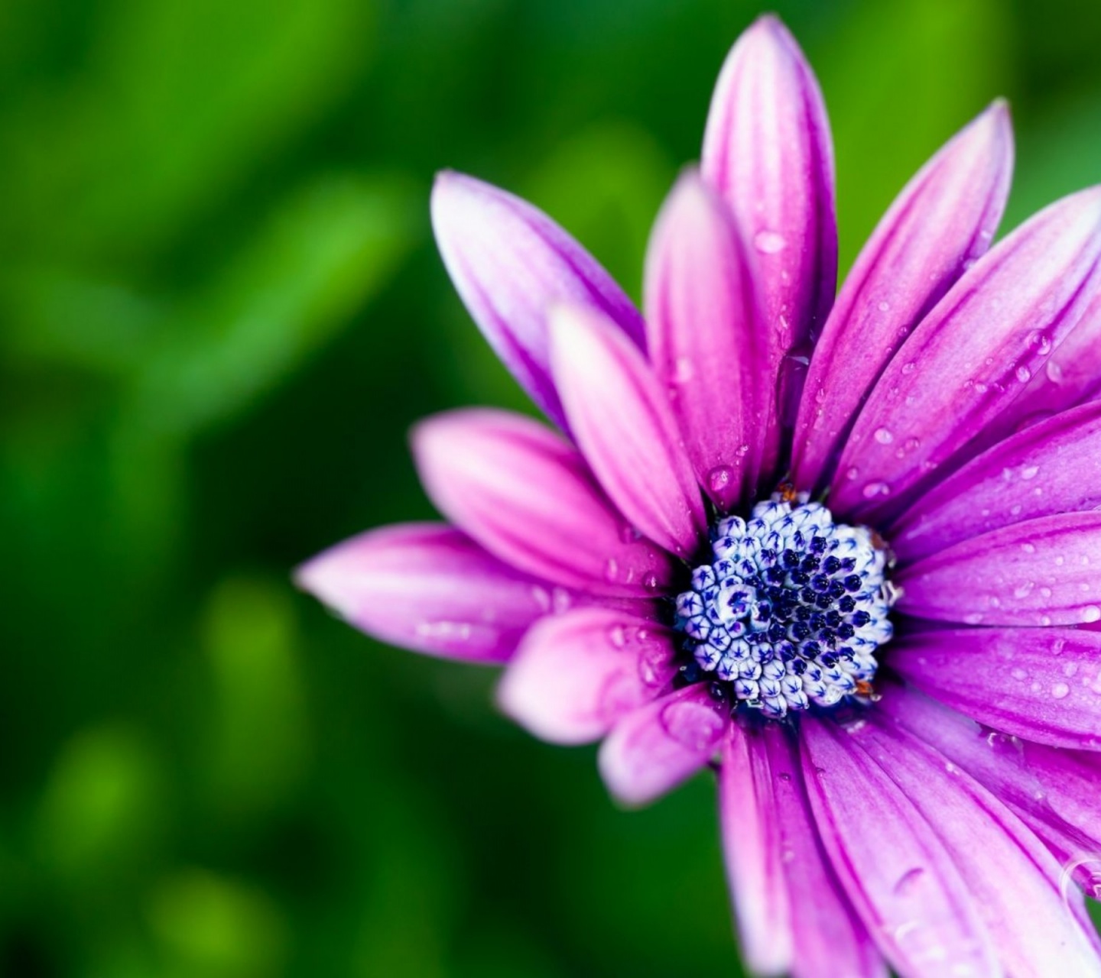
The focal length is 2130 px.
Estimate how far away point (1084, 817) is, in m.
0.105
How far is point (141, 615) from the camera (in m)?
0.146
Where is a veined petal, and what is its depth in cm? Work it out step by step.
Pixel: (778, 195)
Opposite edges: (758, 20), (772, 455)
Apparent size = √((772 - 758)² + (455 - 20)²) = 435 px
Real size ≈ 2.1 cm
Depth = focal length · real size / apparent size = 2130 · 2.1 / 435 = 10.3 cm
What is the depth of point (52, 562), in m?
0.144
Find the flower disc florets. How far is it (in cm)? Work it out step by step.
Pixel: (786, 610)
Opposite edges: (687, 680), (870, 530)
Apparent size = √((870 - 687)² + (680 - 530)²) = 237 px
Real size ≈ 1.3 cm
Depth = focal length · real size / apparent size = 2130 · 1.3 / 237 = 11.7 cm
